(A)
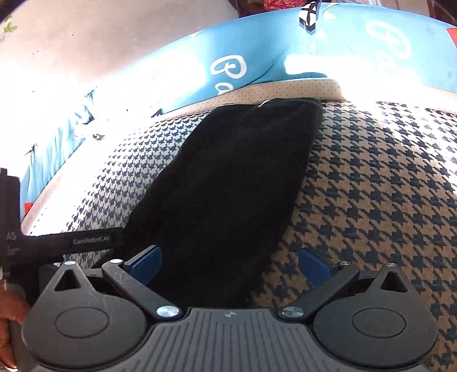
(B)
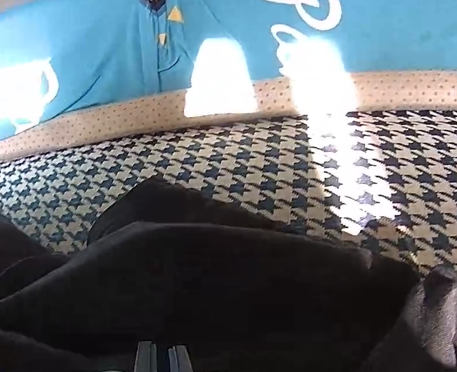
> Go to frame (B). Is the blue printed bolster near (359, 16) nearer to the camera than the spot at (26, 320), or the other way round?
The spot at (26, 320)
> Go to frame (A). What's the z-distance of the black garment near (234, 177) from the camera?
23.1 centimetres
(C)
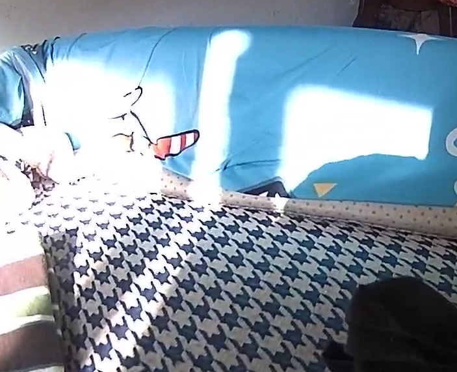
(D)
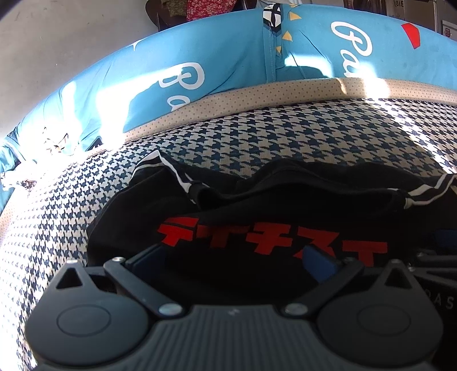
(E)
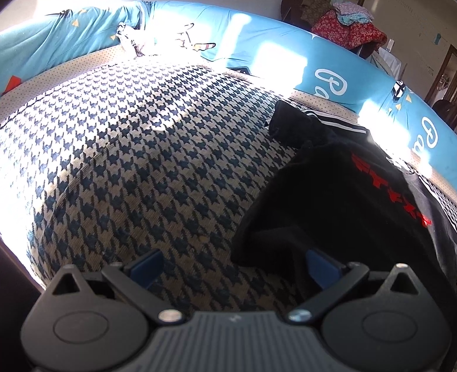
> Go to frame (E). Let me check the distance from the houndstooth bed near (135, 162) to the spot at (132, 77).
25.5 centimetres
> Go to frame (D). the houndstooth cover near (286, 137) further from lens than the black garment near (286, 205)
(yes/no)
Yes
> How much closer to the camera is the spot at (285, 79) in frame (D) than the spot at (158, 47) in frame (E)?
19.1 centimetres
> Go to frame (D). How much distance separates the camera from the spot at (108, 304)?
5.6 centimetres
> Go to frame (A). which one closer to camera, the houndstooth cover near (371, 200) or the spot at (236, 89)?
The houndstooth cover near (371, 200)
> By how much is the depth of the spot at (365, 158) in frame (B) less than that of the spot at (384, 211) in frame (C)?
9.1 centimetres
